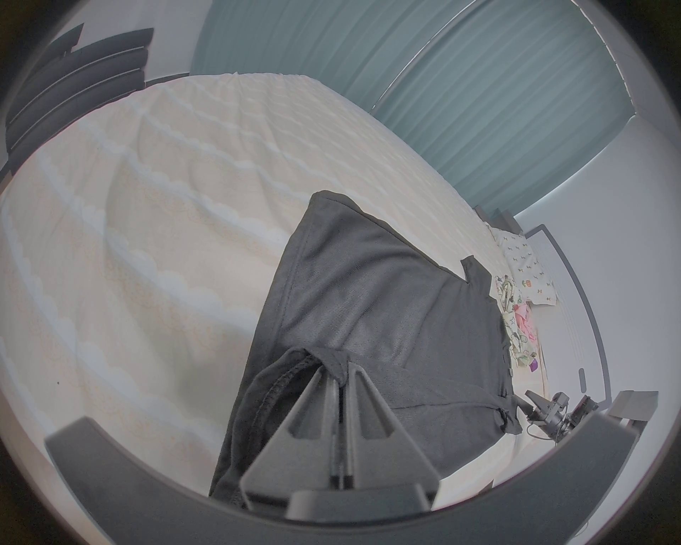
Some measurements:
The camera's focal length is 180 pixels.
1. Find the real distance, not the image one, between the surface at (381,284) and the surface at (216,300). (in mm)
156mm
2. Under 400mm from the camera, the surface at (410,116)? True or false?
false
3. Determine the distance from the surface at (269,119) to the surface at (193,157). (in mm)
191mm
4. If I drew a straight line from the surface at (410,116) to the surface at (325,208), how long would it be? (in mm)
1438mm
5. Seen from the camera, which is farther off, the surface at (269,119) or the surface at (325,208)?
the surface at (269,119)
6. What's the distance from my viewpoint to the surface at (193,157)? (in mm)
154mm
7. If I'm looking through this camera, how far away is the surface at (381,284)? (in mm)
198mm
